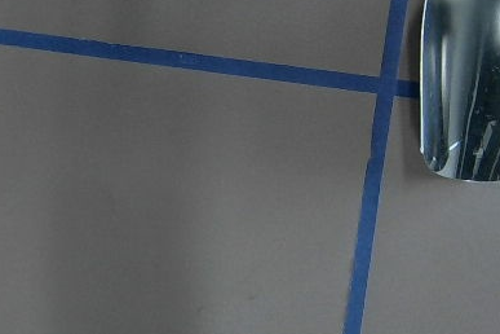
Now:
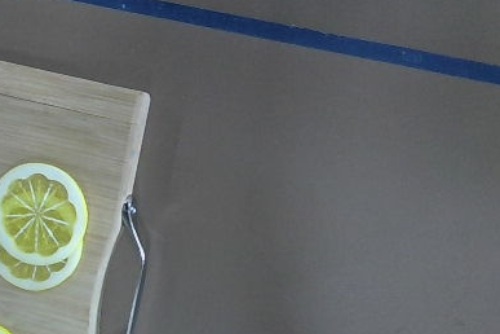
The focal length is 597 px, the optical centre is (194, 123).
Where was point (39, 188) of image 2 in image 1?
out of view
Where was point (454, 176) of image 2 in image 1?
[233, 163]
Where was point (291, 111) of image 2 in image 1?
[87, 117]
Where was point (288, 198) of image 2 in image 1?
[90, 197]
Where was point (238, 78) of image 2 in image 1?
[37, 89]
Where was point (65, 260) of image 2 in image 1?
out of view
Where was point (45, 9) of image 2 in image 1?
out of view
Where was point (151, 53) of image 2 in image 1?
out of view
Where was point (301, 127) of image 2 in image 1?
[97, 130]
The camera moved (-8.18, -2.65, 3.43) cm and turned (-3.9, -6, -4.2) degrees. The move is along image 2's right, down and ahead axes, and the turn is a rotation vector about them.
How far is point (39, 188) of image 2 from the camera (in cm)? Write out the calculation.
Match in image 1: out of view, so can't triangulate
Depth ≈ 34.4 cm
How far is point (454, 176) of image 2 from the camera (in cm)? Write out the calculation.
Match in image 1: (233, 163)
Lens distortion: small
With the camera's turn undone = (233, 163) rotated by (3.9, 6, 4.2) degrees = (295, 128)
Shift in x = 295 - 454 = -159 px
Pixels from centre = 295 - 194 = 101 px
Depth = (focal length · move right - pixels from centre · move ahead) / shift = (597 · (-8.18) - 101 · 3.43) / (-159) = (-4883.46 - 346.43) / (-159) = -5229.89 / (-159) = 32.9 cm
